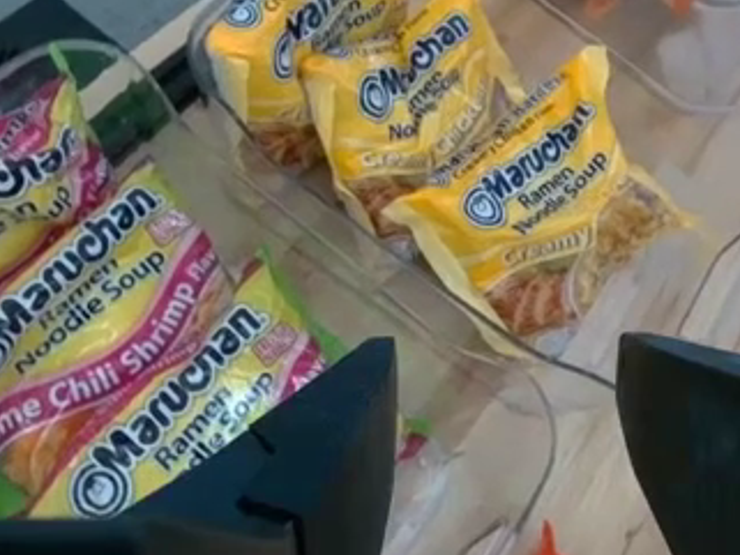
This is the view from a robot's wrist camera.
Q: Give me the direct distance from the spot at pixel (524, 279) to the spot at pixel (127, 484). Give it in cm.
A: 19.3 cm
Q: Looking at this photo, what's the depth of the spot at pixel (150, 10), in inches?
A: 54.2 in
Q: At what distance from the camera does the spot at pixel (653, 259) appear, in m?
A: 0.433 m
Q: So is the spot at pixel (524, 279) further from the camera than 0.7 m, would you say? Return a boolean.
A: false
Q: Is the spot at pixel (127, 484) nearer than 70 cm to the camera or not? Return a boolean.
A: true
